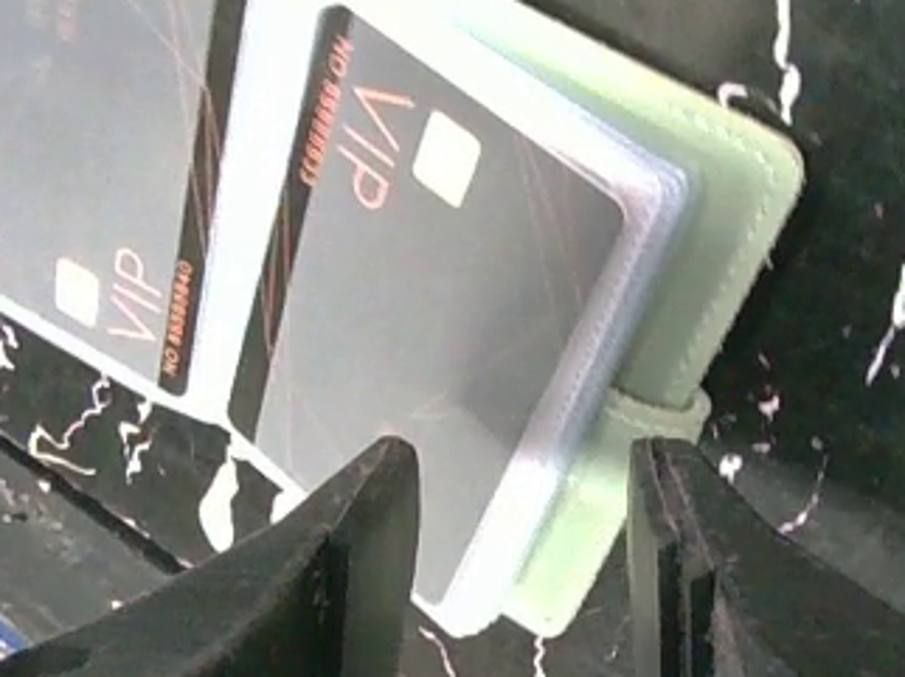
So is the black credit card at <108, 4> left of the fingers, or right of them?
left

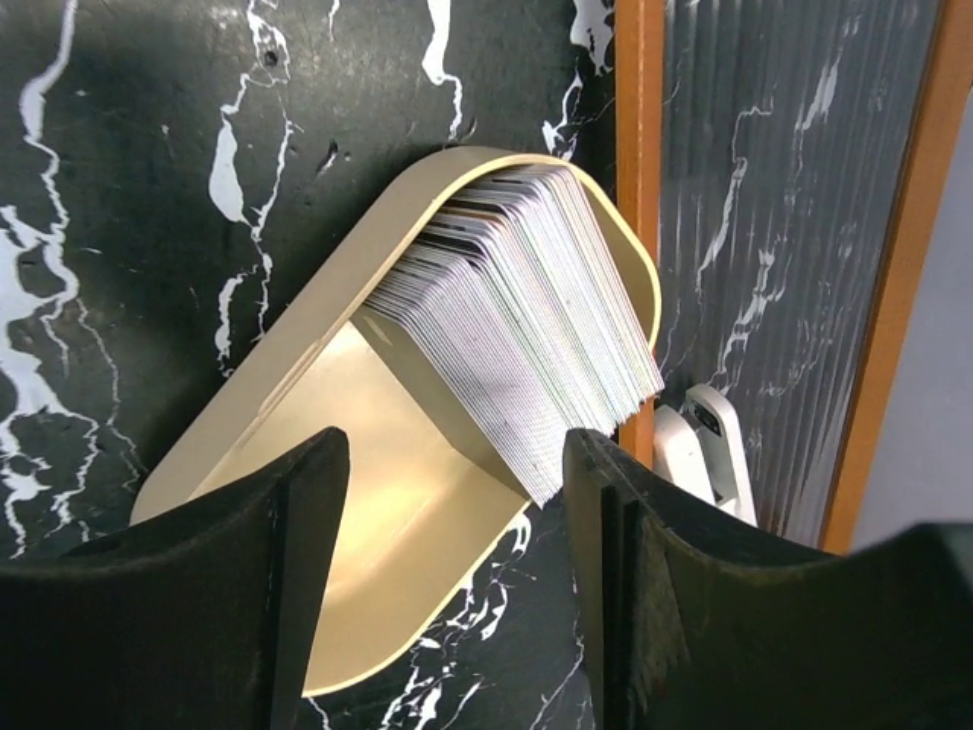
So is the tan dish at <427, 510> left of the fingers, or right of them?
left

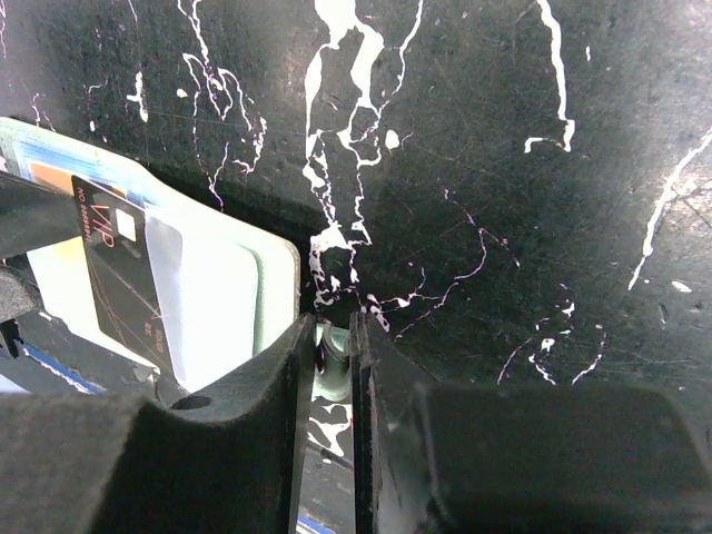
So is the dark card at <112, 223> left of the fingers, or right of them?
left

